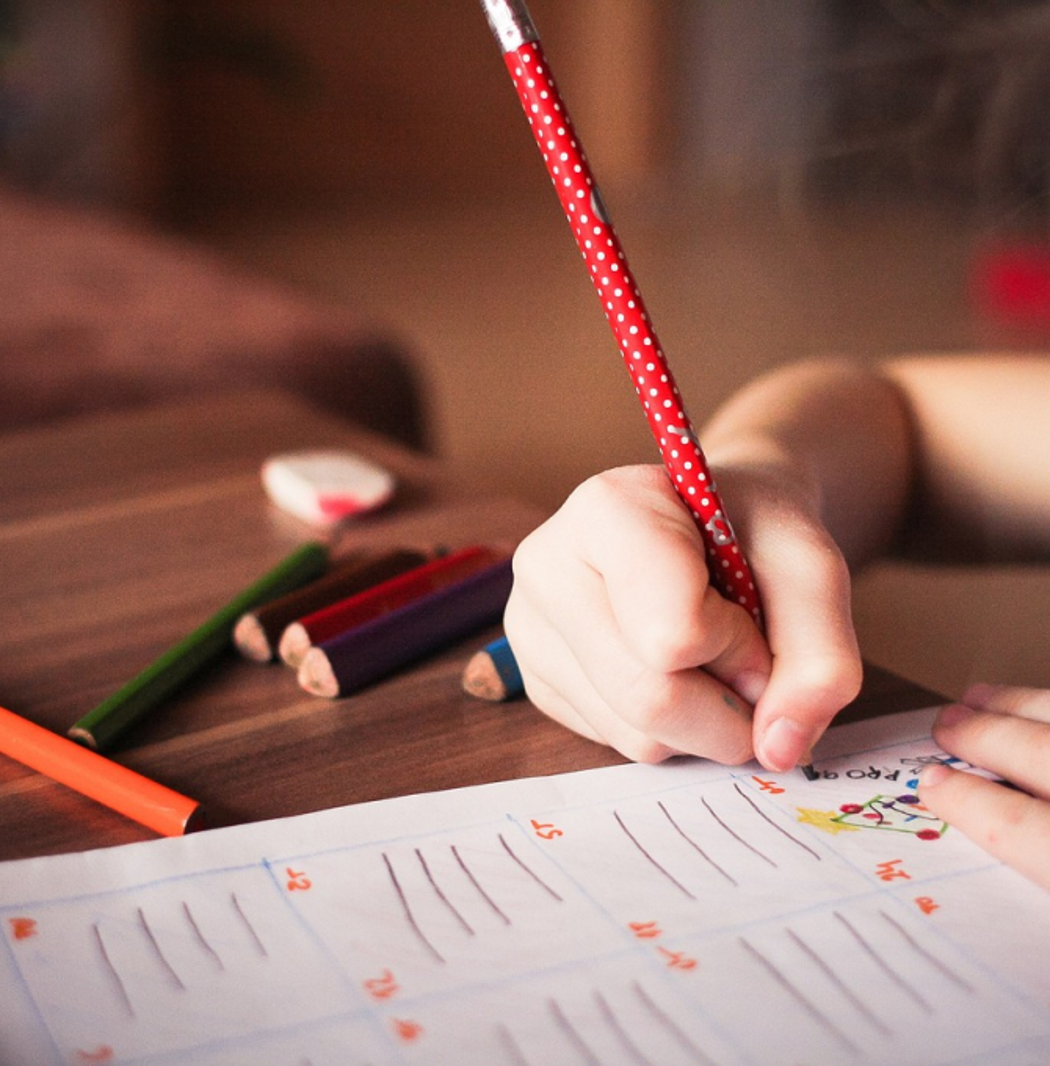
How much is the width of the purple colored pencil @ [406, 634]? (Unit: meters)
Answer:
0.011 m
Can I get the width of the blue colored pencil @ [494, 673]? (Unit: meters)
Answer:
0.011 m
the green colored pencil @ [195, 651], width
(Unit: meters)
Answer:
0.007 m
